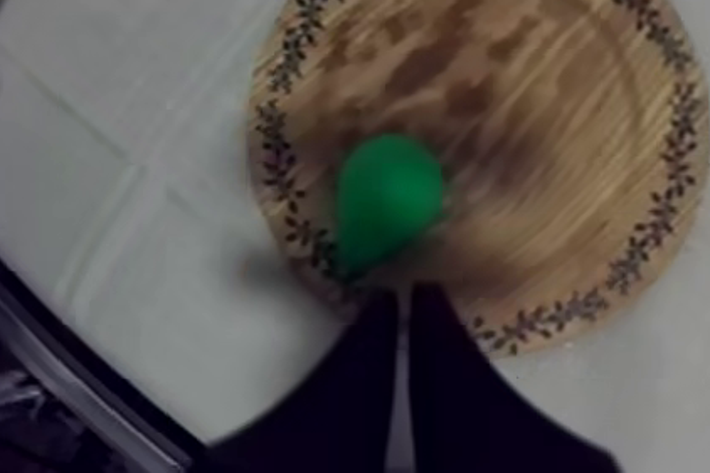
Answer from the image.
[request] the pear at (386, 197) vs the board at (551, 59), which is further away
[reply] That's the board.
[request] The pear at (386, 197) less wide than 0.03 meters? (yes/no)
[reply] no
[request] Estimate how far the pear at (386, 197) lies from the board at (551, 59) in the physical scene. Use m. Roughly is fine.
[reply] Close to 0.15 meters.
